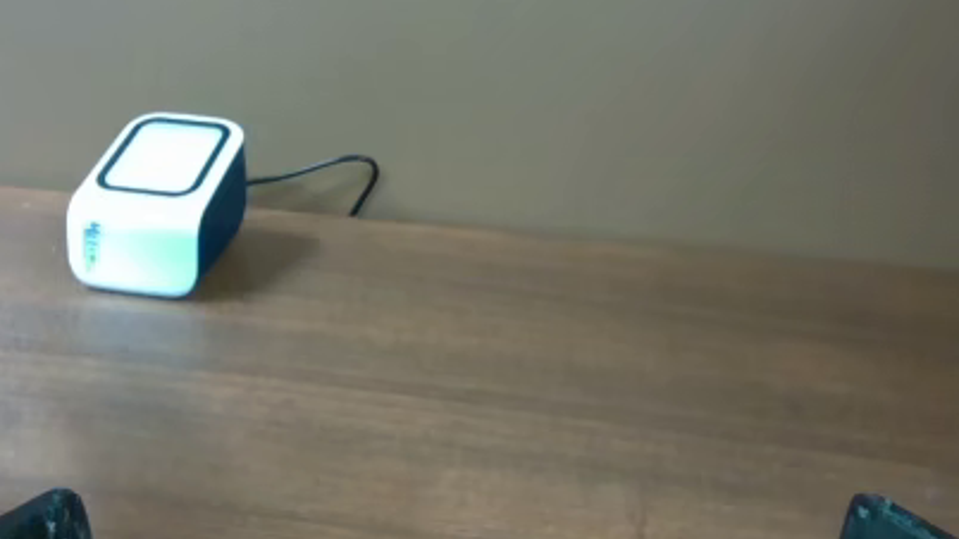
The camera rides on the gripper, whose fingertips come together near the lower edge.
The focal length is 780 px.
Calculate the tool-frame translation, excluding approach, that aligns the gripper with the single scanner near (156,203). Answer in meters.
The sideways and vertical offset from the gripper's axis to the single scanner near (156,203) is 0.200 meters left and 0.110 meters down.
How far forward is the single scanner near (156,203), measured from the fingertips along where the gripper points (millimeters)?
The approach-axis offset between the TCP and the single scanner near (156,203) is 387 millimeters.
